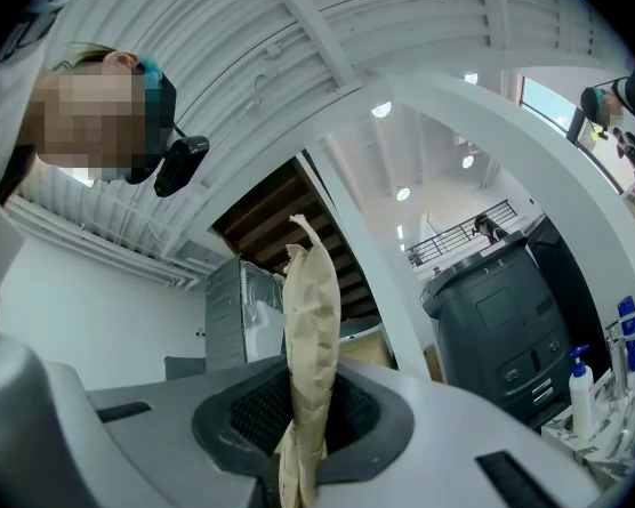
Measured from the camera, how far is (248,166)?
135.5 centimetres

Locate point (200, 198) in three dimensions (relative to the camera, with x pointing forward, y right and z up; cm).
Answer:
(147.1, -115.1, 58.0)

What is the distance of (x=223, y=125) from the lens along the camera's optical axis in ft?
3.896

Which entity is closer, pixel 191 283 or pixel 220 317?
pixel 220 317

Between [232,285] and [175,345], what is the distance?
1816 millimetres

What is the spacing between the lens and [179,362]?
1.594 meters

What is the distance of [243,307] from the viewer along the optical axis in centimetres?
104.8

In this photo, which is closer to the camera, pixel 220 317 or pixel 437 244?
pixel 220 317

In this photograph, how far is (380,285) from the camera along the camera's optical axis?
0.644 metres

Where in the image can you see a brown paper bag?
(311, 307)

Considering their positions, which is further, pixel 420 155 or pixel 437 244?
pixel 437 244

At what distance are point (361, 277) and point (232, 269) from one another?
148.5 cm

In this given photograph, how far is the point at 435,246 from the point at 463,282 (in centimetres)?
586.7

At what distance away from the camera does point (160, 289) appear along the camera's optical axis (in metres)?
1.964

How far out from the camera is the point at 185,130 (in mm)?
1091

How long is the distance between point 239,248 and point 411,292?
2.007 meters

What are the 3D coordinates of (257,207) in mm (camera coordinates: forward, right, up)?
(1771, -640, 514)

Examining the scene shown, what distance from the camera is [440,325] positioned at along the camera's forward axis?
2.133ft
